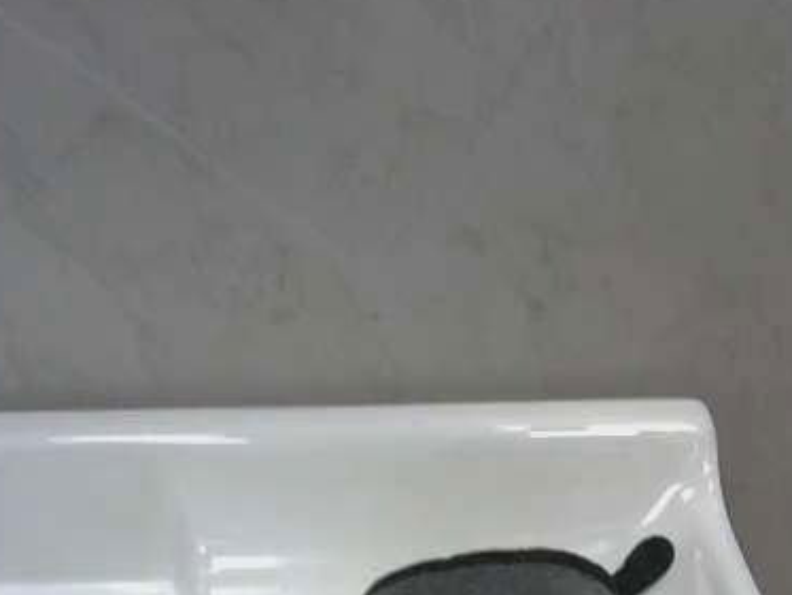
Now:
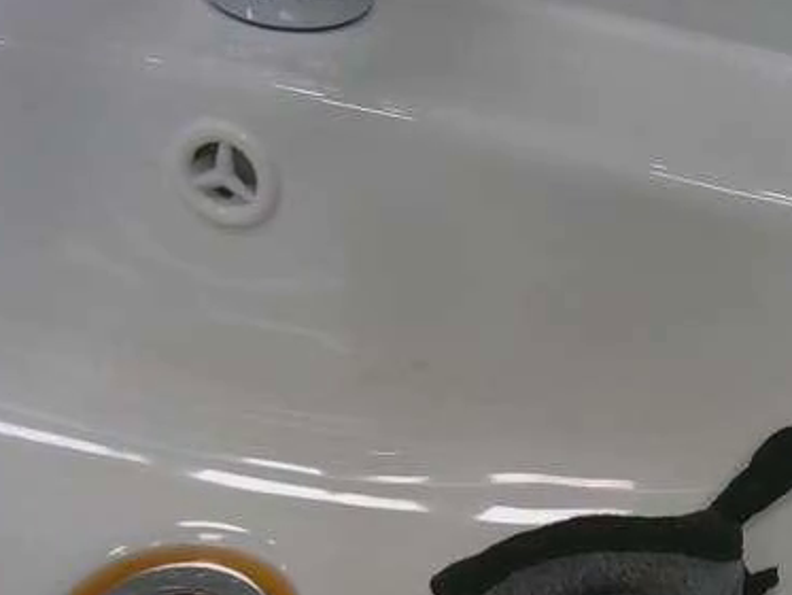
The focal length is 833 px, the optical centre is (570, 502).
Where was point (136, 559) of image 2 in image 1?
out of view
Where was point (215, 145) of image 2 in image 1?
out of view
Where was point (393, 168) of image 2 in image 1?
out of view
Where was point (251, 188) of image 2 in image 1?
out of view
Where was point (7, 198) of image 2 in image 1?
out of view
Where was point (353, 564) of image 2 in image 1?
out of view
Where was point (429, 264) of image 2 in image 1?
out of view
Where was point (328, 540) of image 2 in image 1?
out of view
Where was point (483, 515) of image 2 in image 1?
out of view
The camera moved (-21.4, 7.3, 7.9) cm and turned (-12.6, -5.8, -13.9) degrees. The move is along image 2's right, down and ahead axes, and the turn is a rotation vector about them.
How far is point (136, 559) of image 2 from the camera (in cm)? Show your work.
Match in image 1: out of view, so can't triangulate
Depth by eye ≈ 26.3 cm
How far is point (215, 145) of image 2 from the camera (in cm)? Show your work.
Match in image 1: out of view, so can't triangulate
Depth by eye ≈ 22.8 cm
